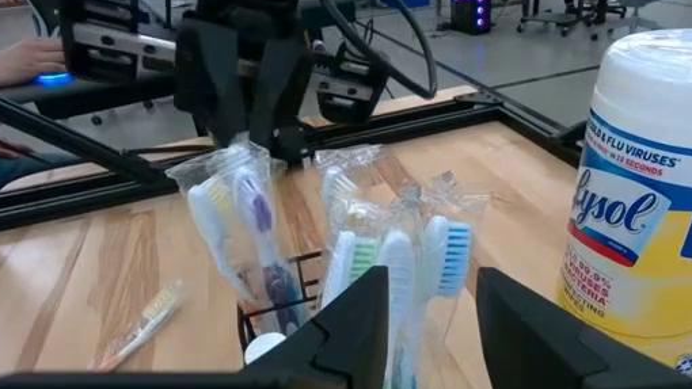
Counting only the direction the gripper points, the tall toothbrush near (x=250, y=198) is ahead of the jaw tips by 8.5 centimeters.
